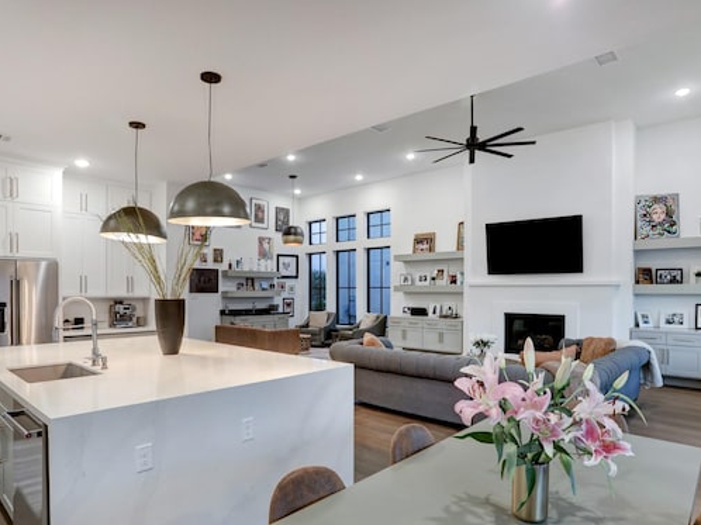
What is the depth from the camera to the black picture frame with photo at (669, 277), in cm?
623.4
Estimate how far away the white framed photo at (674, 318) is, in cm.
626.2
